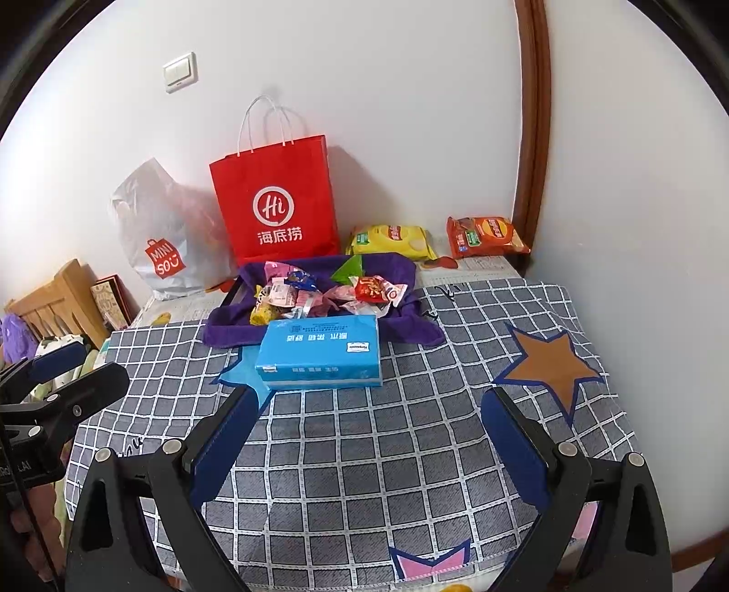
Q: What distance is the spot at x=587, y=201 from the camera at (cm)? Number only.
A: 40
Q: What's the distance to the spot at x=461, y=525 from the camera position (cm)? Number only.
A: 21
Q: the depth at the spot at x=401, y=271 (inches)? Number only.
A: 20
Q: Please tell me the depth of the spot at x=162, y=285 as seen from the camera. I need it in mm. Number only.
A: 525
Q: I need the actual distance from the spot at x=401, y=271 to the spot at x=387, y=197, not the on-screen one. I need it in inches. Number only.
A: 9
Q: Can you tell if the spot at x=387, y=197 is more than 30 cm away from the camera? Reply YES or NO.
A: YES
